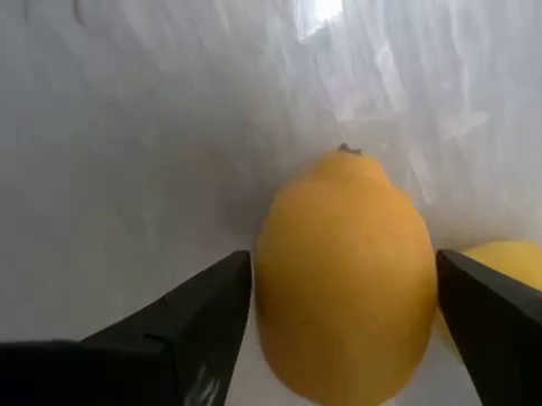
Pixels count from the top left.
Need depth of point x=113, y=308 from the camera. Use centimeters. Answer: Approximately 13.2 cm.
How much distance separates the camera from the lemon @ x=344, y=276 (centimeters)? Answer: Approximately 8.1 cm.
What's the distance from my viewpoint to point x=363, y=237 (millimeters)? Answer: Approximately 83 mm.
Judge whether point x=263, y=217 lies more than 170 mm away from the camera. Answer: Nope.
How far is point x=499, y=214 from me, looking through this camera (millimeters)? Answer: Approximately 126 mm.
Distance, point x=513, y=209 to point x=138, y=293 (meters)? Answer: Approximately 0.138 m.
